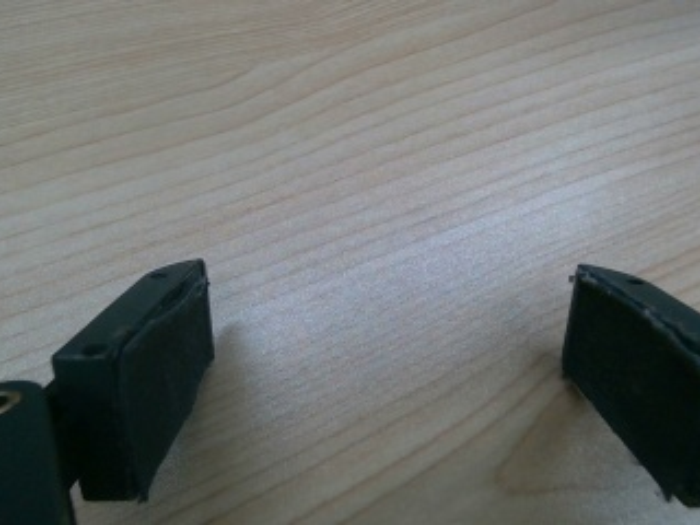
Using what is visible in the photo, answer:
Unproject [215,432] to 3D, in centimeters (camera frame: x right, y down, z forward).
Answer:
(-2.9, 3.6, 10.0)

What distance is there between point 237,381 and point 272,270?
0.028m

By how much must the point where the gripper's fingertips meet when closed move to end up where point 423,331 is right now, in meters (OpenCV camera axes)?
(0.009, 0.009, -0.002)

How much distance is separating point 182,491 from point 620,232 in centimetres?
12.3

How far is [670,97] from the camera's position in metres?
0.151

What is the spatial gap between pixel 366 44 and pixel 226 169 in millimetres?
67

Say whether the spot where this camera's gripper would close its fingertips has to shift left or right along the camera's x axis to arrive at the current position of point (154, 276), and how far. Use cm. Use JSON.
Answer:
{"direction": "left", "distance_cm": 4.3}

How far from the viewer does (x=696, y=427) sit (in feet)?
0.208

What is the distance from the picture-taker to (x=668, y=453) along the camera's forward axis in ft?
0.226

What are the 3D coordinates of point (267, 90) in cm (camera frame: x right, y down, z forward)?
(-2.5, -5.3, 14.6)

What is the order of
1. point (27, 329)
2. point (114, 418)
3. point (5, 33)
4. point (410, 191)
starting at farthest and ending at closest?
point (5, 33), point (410, 191), point (27, 329), point (114, 418)

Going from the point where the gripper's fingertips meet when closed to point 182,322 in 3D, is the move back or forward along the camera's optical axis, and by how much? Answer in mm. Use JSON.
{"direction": "back", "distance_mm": 35}

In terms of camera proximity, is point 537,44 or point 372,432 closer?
point 372,432

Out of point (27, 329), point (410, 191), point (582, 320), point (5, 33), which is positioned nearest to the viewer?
point (582, 320)

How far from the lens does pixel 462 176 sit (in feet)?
0.439

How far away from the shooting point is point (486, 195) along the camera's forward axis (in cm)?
13.1

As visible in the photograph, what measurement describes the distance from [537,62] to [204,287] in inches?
5.23

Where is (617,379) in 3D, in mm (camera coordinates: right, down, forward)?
(45, 19, 79)

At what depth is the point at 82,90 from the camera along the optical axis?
5.67 inches

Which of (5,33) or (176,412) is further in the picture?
(5,33)

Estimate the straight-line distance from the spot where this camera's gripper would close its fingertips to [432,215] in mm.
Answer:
28

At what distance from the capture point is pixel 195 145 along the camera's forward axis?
0.444ft

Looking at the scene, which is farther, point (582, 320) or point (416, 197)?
point (416, 197)

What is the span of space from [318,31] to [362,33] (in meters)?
0.015

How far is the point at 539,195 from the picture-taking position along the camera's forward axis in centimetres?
13.2

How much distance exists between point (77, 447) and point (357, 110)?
11.4cm

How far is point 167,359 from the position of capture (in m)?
0.074
